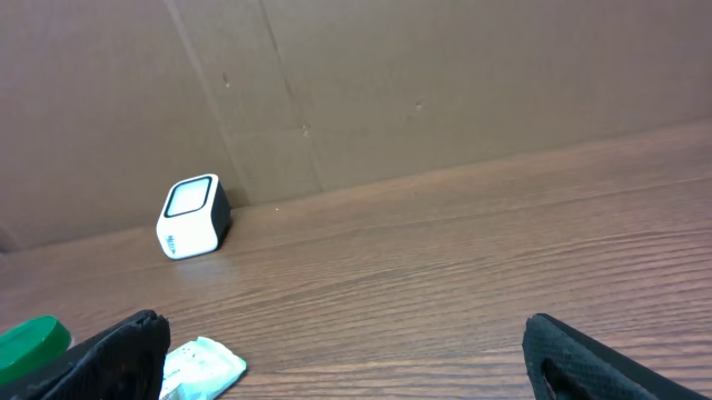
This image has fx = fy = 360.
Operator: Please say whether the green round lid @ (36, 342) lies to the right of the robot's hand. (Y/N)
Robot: N
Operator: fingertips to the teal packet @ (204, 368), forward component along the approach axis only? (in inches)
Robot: 6.1
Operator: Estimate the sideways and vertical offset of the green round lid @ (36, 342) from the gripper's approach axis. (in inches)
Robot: 10.9 left, 6.8 down
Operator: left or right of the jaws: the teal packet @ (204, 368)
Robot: left
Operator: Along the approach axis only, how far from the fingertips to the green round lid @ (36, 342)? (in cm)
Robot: 15.7
